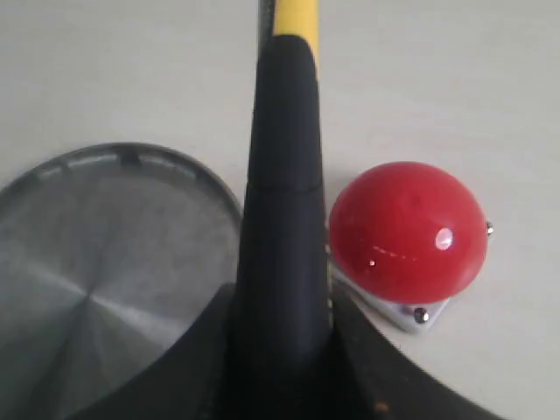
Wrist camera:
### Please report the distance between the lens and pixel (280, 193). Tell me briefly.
Looks like 3.8 inches.

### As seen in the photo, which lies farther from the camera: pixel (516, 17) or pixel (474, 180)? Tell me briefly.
Pixel (516, 17) lies farther out.

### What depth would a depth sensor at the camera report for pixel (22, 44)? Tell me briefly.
Close to 19.4 inches.

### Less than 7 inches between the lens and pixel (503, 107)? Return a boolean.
false

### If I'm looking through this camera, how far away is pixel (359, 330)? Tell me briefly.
Approximately 3.5 inches.

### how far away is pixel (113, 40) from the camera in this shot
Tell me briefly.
About 18.5 inches.

